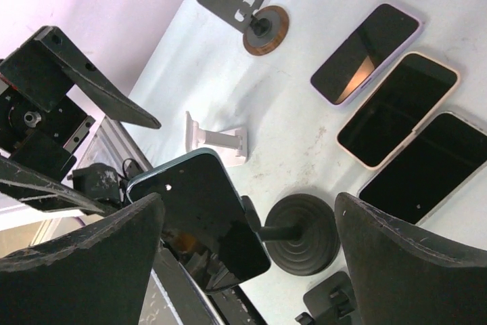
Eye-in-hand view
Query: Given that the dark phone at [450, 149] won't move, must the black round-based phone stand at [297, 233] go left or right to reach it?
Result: right
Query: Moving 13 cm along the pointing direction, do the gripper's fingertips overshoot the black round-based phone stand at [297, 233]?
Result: yes
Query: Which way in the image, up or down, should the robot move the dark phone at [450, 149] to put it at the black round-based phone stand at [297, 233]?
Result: down
